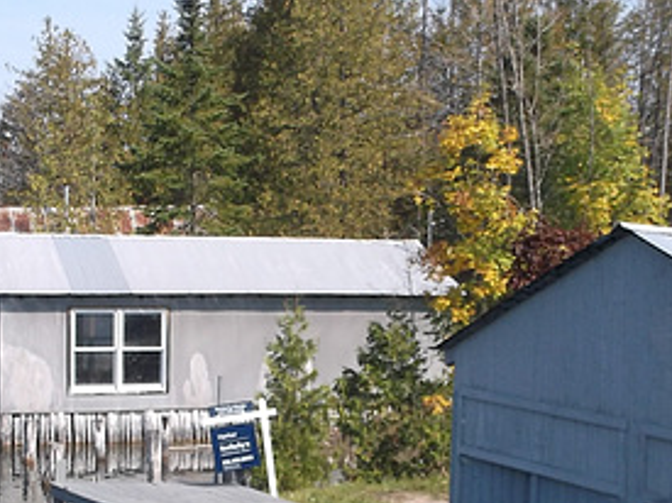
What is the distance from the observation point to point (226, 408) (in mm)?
31773

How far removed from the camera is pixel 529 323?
1662cm

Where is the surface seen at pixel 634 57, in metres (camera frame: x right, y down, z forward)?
(12.31, -8.00, 60.90)

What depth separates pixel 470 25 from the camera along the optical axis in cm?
5056

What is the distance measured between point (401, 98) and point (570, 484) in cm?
3944

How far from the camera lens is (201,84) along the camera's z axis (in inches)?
2432

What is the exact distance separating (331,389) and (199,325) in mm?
4127

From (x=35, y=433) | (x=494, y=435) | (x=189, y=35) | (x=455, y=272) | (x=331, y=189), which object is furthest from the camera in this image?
(x=189, y=35)

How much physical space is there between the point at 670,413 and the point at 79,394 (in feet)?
74.5

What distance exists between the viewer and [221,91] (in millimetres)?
63599

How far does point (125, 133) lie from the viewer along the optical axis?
63.6m

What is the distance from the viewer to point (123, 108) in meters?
66.4

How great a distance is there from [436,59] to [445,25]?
56.1 inches

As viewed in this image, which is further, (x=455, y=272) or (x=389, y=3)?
(x=389, y=3)

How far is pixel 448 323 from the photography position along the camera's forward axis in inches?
1181

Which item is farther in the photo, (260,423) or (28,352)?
(28,352)

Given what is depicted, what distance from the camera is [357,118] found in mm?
53935

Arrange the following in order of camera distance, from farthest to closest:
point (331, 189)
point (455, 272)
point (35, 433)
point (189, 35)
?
1. point (189, 35)
2. point (331, 189)
3. point (35, 433)
4. point (455, 272)

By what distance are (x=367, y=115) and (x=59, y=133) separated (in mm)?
11118

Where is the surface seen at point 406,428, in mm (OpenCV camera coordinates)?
(1393, 3482, 28617)

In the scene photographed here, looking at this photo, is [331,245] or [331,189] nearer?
[331,245]

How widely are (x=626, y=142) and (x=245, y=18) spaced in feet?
145

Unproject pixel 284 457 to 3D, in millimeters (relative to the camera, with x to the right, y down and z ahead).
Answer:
(-1005, 4034, 28457)
